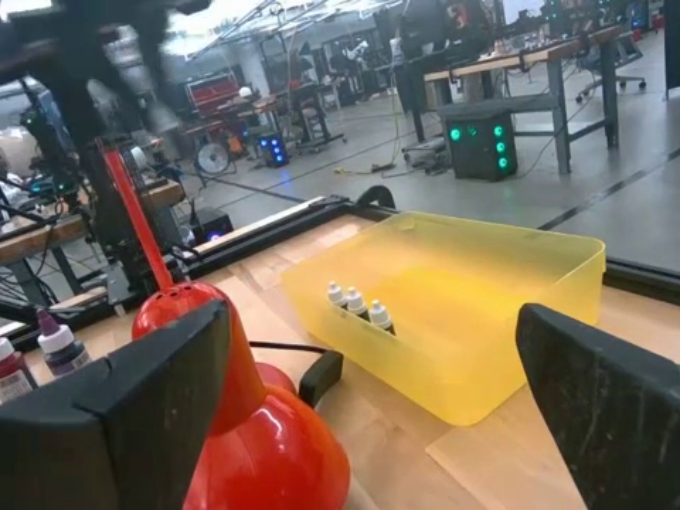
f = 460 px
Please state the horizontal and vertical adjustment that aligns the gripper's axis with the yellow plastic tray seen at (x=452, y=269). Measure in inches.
4.8 to the right; 5.4 down
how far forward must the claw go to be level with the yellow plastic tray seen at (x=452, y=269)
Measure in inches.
14.9
